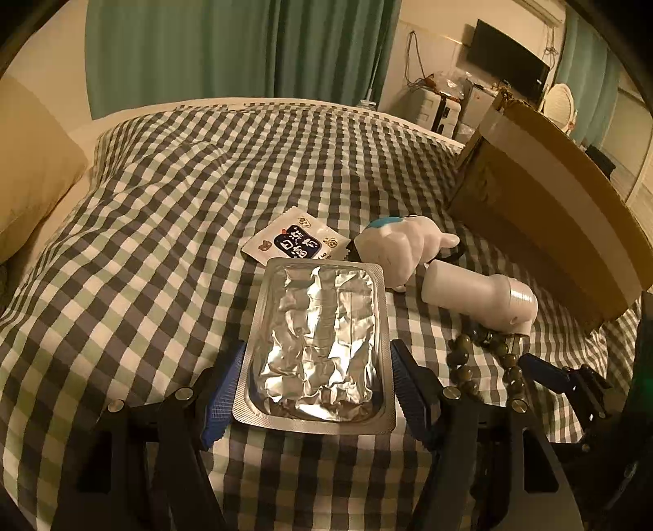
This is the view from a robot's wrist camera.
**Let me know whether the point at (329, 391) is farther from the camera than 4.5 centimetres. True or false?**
true

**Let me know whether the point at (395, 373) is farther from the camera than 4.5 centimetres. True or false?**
true

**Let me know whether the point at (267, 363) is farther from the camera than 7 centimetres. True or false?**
true

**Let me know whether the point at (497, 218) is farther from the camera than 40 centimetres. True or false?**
false

